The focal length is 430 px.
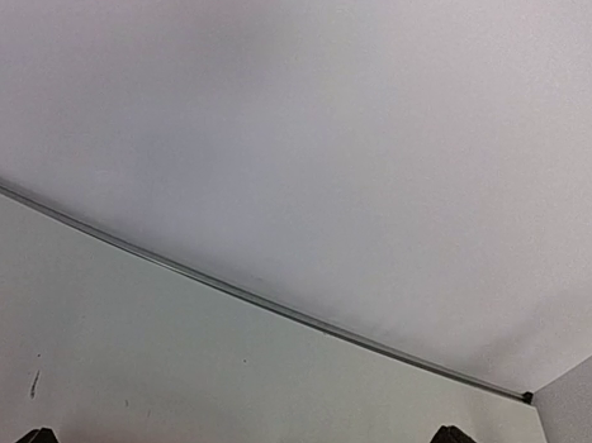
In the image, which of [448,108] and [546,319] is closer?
[448,108]

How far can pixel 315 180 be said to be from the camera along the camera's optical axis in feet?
1.464

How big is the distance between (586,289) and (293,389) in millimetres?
531

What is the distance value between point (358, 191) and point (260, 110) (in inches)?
5.49

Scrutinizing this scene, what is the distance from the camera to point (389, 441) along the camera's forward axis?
489mm

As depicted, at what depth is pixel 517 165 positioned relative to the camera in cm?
45.1

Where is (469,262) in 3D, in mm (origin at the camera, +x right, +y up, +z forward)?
(234, -53, 548)

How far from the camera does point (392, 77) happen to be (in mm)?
379

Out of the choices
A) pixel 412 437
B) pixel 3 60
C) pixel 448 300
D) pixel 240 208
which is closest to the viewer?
pixel 3 60

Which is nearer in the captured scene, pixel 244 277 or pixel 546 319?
pixel 244 277

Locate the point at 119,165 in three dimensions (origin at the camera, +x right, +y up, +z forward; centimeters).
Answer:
(-17.9, 5.9, 41.3)

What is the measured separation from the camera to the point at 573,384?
2.583 feet

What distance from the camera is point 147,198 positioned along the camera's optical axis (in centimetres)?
44.3

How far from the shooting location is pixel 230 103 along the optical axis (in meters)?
0.383

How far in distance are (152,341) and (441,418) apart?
45.0cm

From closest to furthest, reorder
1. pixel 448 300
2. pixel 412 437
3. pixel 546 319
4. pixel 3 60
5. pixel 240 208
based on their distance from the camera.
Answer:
pixel 3 60
pixel 240 208
pixel 412 437
pixel 448 300
pixel 546 319

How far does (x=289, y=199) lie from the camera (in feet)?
1.509

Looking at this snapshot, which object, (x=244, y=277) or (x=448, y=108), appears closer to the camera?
(x=448, y=108)

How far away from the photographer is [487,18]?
0.343 m

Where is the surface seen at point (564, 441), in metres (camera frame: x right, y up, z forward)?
(0.602, -0.461, 0.735)

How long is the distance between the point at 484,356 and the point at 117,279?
637 mm

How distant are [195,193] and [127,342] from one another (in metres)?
0.170

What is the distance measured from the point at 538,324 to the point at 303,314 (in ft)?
1.415
